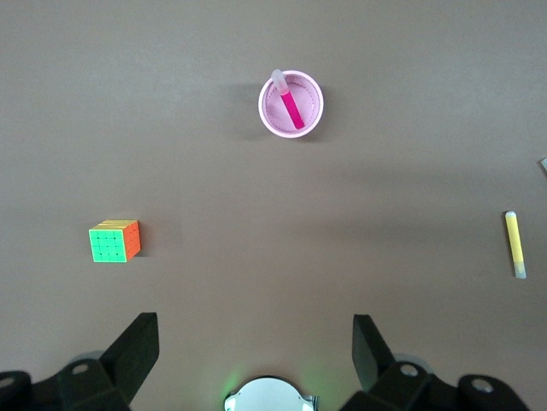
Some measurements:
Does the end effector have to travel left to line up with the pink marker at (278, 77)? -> no
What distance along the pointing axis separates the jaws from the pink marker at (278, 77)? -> 0.288 m
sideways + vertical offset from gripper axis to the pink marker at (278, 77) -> 0.013 m to the right, 0.210 m up
